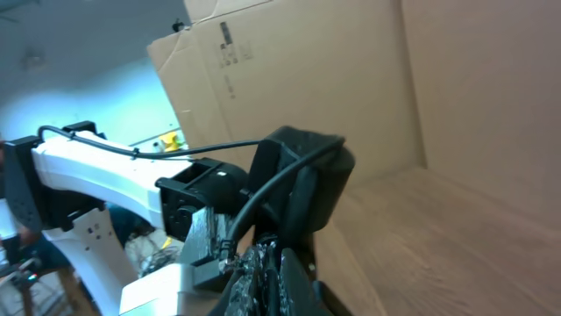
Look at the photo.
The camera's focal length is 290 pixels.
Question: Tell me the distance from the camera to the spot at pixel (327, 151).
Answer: I'd say 0.200 m.

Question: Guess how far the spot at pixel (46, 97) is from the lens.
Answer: Maybe 3.519 m.

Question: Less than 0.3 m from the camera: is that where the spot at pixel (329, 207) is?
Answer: yes

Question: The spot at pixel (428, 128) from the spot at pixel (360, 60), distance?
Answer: 0.320 m or so.

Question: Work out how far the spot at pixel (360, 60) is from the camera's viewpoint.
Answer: Somewhere near 0.968 m.

